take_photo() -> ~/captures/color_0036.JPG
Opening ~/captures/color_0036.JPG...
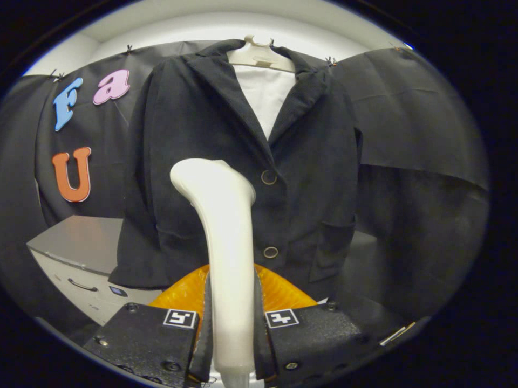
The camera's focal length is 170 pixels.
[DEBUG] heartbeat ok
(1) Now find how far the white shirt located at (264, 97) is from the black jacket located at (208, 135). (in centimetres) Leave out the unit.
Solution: 11.8
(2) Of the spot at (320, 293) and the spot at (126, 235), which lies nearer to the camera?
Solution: spot at (126, 235)
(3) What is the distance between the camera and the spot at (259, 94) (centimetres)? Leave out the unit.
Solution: 23.4
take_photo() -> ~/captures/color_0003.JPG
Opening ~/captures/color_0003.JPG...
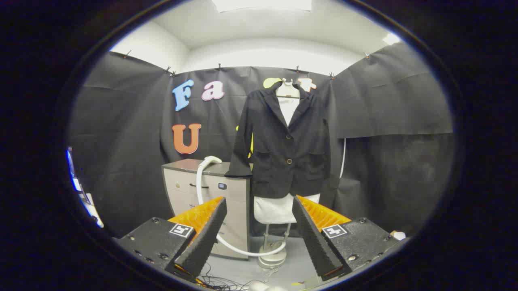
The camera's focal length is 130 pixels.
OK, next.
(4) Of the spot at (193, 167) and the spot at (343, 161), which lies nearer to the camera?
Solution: spot at (193, 167)
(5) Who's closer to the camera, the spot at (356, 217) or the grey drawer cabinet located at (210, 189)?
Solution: grey drawer cabinet located at (210, 189)
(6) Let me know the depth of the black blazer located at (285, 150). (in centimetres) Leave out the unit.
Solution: 58.6
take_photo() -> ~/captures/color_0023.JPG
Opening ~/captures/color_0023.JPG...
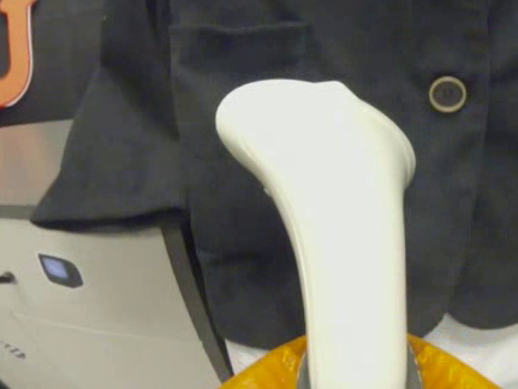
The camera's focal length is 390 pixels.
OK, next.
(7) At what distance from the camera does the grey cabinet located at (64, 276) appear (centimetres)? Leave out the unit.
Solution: 32.5
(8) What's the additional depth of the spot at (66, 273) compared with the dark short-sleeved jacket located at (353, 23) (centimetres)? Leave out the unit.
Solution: 12.4
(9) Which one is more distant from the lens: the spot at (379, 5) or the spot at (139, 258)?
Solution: spot at (139, 258)
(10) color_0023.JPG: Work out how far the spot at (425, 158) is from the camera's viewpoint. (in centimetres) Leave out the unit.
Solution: 21.3
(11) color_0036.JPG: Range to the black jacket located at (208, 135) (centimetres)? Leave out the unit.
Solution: 21.7
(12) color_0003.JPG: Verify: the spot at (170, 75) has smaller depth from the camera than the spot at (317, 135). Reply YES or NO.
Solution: NO
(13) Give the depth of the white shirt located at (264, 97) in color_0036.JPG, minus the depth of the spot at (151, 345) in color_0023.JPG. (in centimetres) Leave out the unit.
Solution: -12.6
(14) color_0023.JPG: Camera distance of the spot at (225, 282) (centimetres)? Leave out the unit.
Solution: 26.7
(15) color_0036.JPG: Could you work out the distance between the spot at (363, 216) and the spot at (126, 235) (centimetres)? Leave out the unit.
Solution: 99.2
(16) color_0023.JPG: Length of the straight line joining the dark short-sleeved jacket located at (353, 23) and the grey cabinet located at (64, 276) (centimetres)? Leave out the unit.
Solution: 33.6
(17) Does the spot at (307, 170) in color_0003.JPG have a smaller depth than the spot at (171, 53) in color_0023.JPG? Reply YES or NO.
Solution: NO
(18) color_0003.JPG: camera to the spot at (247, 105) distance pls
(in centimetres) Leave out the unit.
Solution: 63.9
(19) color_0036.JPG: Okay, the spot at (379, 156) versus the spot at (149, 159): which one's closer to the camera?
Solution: spot at (149, 159)
